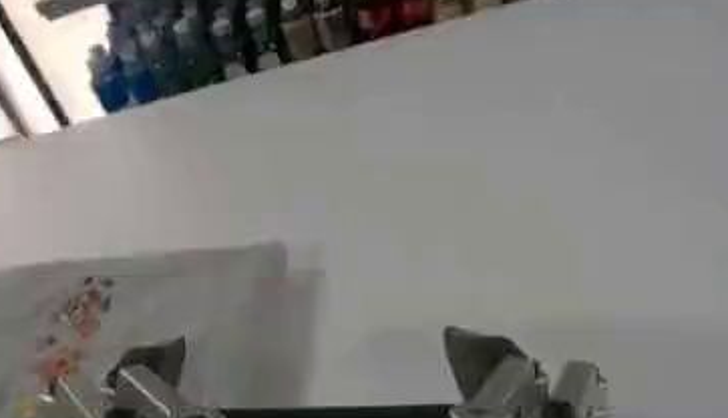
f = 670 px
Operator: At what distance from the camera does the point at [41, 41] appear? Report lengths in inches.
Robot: 78.9 in
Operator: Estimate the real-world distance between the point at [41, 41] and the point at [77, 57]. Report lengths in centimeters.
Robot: 12.0 cm
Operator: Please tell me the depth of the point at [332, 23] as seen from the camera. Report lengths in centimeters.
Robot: 126.7 cm
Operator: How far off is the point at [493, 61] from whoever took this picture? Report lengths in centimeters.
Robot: 44.7 cm
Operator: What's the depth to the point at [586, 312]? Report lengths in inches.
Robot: 10.8 in
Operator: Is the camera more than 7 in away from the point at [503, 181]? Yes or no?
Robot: yes
